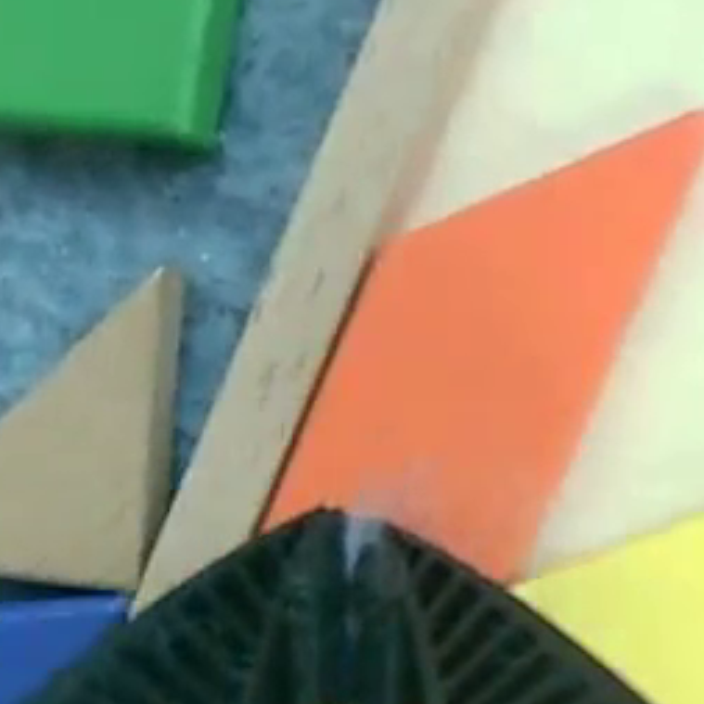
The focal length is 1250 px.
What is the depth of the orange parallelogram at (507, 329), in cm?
12.5
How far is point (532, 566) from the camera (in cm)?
12.6
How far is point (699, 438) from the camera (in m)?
0.12
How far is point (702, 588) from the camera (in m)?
0.12
